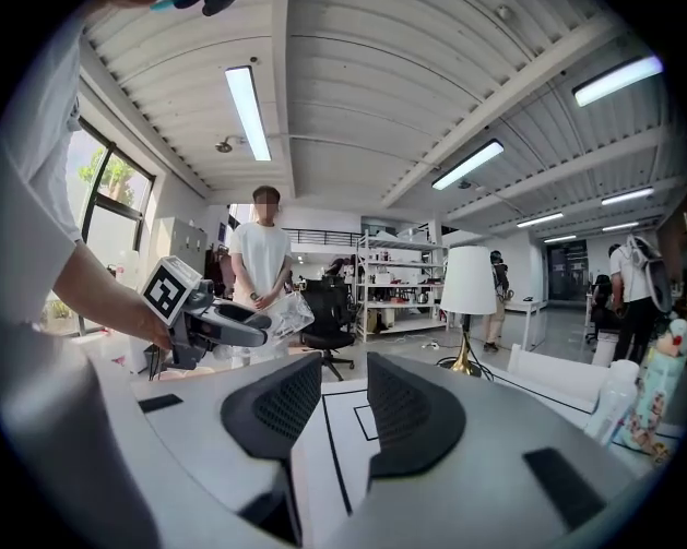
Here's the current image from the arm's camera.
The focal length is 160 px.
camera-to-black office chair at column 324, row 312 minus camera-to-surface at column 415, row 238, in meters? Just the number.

-1.03

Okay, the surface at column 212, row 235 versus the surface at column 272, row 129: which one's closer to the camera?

surface at column 272, row 129

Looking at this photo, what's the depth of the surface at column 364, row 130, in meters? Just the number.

1.64

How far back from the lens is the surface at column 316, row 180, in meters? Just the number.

2.78

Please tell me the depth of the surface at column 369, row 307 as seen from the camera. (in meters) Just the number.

2.85

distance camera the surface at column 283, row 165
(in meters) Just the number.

2.29

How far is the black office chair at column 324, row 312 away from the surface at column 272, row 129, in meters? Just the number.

2.44

